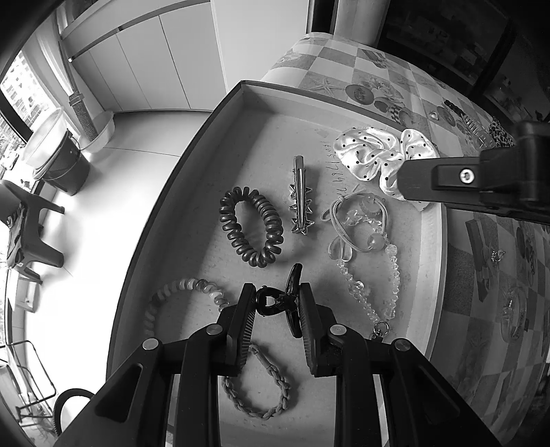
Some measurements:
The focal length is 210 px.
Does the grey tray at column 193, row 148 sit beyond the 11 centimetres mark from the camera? yes
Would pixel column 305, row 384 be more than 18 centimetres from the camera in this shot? no
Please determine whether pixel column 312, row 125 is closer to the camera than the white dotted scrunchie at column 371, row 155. no
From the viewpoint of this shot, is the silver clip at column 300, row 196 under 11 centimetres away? no
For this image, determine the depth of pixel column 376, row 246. about 14.8 centimetres
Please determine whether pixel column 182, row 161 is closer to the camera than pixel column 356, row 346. no
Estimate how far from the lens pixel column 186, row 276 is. about 14.4 centimetres
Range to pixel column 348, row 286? about 14.5 centimetres
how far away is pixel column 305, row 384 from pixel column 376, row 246 about 11.5 centimetres
